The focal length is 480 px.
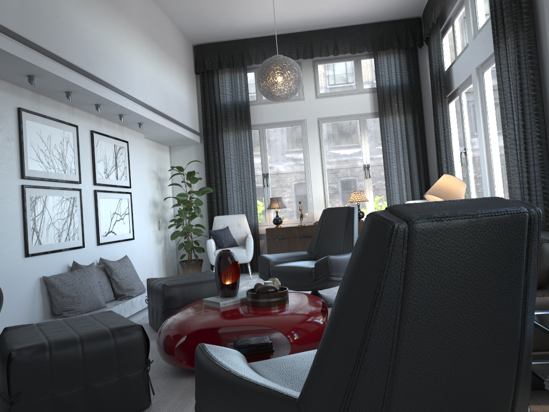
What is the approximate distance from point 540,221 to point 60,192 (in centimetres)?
373

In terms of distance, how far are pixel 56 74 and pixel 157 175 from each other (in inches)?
124

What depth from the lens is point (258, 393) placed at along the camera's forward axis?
1.07 m

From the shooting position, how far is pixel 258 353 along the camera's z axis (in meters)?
2.74

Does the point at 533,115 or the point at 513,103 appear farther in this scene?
the point at 513,103

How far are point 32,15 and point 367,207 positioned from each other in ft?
15.4

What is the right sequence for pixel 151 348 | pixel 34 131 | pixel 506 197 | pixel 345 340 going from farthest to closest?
1. pixel 506 197
2. pixel 34 131
3. pixel 151 348
4. pixel 345 340

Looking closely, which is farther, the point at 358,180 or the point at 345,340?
the point at 358,180

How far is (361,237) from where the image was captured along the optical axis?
0.87 m

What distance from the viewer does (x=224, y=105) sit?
266 inches

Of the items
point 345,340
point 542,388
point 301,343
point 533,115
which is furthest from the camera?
point 533,115

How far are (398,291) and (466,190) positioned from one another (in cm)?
520

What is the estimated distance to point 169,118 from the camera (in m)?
5.68

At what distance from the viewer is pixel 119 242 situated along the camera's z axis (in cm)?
490

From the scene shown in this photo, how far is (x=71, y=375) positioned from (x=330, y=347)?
1424mm

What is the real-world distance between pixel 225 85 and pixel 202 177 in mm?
1357

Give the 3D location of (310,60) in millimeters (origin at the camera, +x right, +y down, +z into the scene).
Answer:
(506, -1788, 6745)

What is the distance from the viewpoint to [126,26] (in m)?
4.57

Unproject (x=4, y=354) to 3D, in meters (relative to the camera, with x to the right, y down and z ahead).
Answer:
(-1.06, 0.66, 1.87)

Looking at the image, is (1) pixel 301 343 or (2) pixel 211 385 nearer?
(2) pixel 211 385

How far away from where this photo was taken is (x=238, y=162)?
21.9 ft

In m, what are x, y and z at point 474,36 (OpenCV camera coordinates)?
(1.99, -1.50, 4.73)

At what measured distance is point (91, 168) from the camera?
14.6 ft
